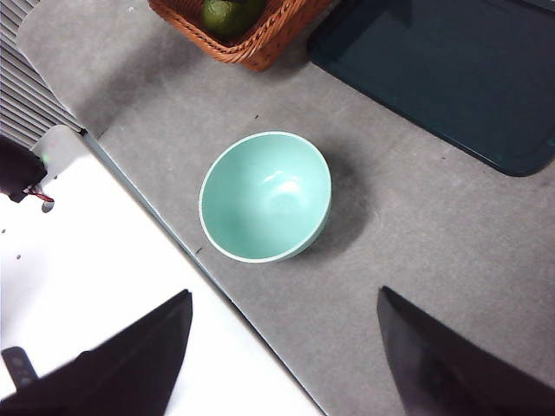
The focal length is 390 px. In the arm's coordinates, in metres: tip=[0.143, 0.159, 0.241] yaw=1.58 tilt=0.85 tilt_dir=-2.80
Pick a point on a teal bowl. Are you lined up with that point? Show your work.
Teal bowl: at (264, 199)
Going straight down, the gripper lands at: (379, 349)
Gap right in the picture: about -0.097 m
Gap up in the picture: about 0.139 m
Picture right, in the arm's axes = (cos(yaw), sin(yaw)) = (cos(1.58), sin(1.58)) = (-0.009, 1.000)
Picture up, in the arm's axes = (-sin(yaw), cos(yaw)) = (-1.000, -0.009)
Move = gap right * picture right + gap up * picture up = -0.097 * (-0.009, 1.000) + 0.139 * (-1.000, -0.009) = (-0.138, -0.098) m
Goal = tip + move = (0.143, 0.159) + (-0.138, -0.098) = (0.005, 0.061) m
Distance to move = sqrt((-0.138)^2 + (-0.098)^2) = 0.169 m
Lined up (within 0.02 m)? 0.169 >= 0.02, so no
